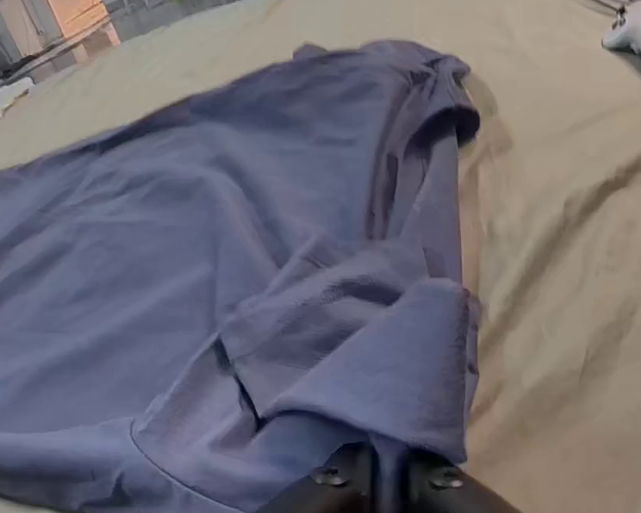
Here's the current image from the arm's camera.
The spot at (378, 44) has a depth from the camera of 39.8 cm.
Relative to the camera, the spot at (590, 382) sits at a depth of 16.2 cm.
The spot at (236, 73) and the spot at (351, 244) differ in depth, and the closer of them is the spot at (351, 244).
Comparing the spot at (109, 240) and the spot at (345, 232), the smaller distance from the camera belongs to the spot at (345, 232).
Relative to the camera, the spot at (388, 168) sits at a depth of 28.2 cm.
